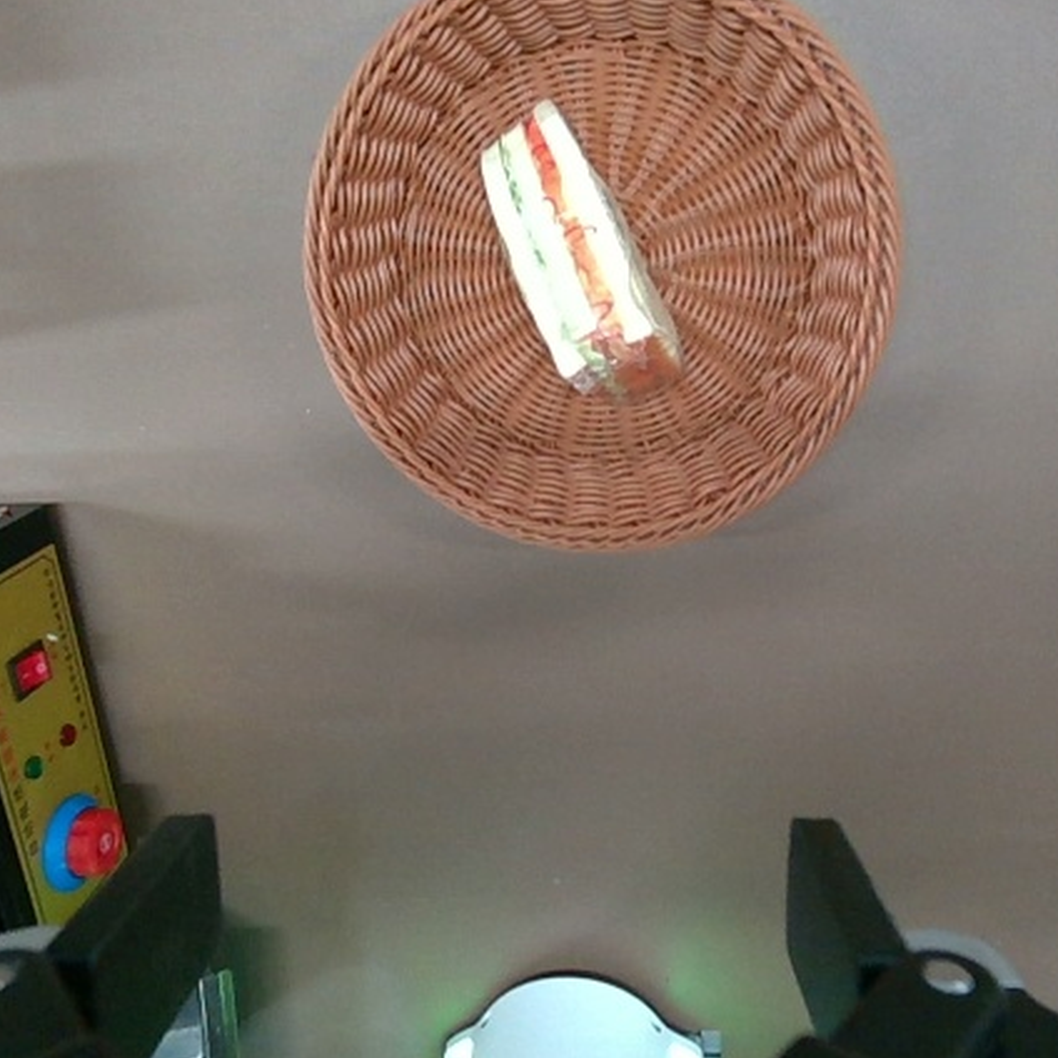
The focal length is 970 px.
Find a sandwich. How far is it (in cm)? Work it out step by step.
Pixel: (577, 248)
Endpoints: (517, 283), (627, 231)
Size in pixels = √((627 − 517)² + (283 − 231)²) = 122 px
Real size ≈ 5.5 cm
Distance = focal length × real size ÷ size in pixels = 970 × 5.5 ÷ 122 = 43.7 cm
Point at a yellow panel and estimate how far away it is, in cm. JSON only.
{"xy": [16, 737], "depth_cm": 56.7}
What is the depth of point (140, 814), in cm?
67.6
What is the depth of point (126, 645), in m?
0.632
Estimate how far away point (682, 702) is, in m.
0.614
